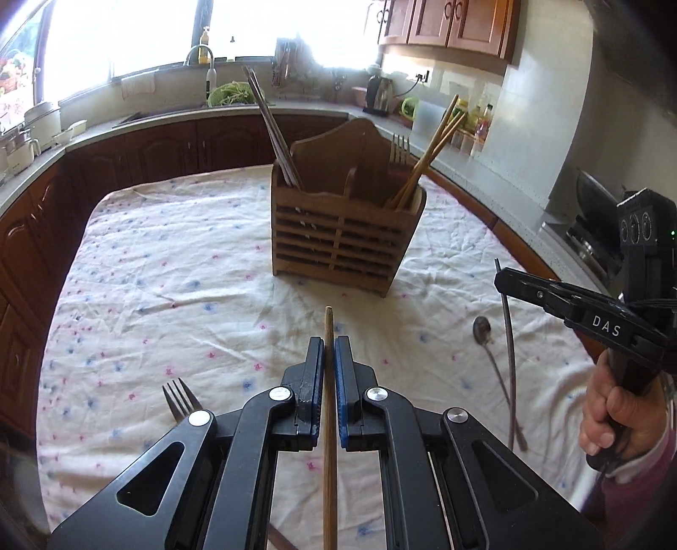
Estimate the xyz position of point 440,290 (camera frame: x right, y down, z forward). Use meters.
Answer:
(0.158, 0.018, 0.335)

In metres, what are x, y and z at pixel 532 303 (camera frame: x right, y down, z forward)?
(0.144, 0.018, 0.139)

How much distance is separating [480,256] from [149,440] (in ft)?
1.760

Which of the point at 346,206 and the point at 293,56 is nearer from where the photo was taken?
the point at 346,206

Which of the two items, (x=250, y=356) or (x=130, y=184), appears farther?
(x=130, y=184)

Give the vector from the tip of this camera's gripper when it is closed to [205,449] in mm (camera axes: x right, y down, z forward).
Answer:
(-33, 13, -75)

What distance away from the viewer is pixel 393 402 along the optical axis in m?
0.074

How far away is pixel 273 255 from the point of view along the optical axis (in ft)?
0.965

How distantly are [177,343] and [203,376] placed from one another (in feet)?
0.152

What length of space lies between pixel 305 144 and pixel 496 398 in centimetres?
35.4

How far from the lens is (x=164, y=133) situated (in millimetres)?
859

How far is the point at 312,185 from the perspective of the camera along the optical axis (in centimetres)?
28.2

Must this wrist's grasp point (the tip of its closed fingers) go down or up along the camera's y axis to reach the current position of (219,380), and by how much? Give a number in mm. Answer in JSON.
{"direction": "down", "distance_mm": 57}

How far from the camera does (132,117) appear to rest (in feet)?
3.013

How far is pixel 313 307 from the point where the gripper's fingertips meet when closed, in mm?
154

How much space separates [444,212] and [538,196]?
0.482 meters

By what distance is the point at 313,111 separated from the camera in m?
1.043

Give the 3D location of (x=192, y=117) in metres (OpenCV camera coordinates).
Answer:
(-0.572, -0.688, 0.860)

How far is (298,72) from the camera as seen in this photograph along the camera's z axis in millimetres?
1148

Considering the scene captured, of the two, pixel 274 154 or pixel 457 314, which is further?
pixel 274 154

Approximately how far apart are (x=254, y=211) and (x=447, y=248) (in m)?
0.329

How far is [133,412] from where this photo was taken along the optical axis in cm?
16.2

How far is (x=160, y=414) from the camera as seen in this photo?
169mm

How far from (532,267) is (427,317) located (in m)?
0.374

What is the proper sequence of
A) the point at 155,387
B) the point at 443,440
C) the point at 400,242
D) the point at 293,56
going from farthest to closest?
the point at 293,56, the point at 400,242, the point at 155,387, the point at 443,440

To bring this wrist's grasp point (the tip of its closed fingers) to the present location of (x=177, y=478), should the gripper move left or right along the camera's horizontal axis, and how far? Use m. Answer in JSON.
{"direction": "left", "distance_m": 0.035}

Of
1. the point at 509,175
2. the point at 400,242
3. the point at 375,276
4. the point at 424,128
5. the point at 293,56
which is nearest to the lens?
the point at 400,242
